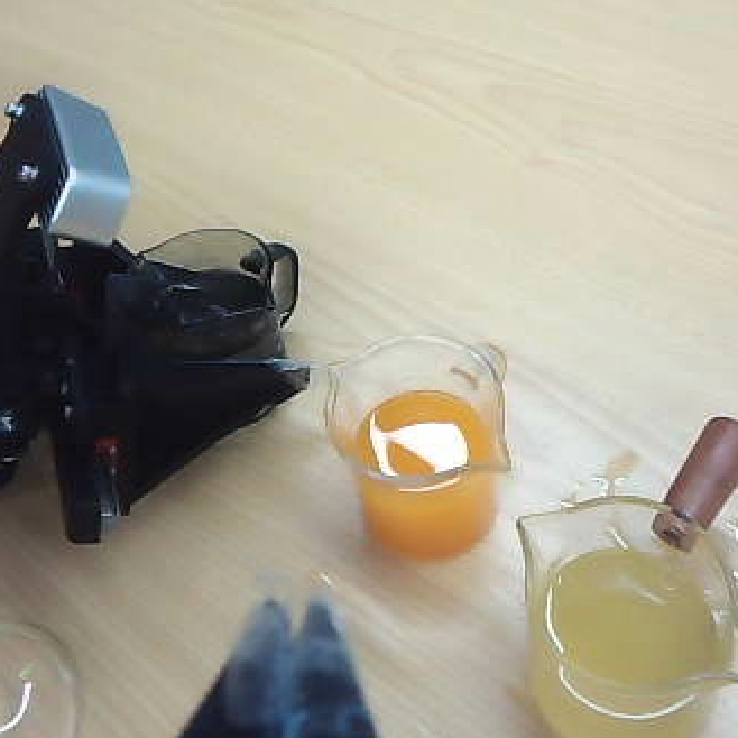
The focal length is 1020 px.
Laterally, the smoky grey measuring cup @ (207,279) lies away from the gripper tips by 7.2 cm left.
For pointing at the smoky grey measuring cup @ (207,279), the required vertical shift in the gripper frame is down.
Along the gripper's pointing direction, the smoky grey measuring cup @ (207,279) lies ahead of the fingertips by 27.3 cm.
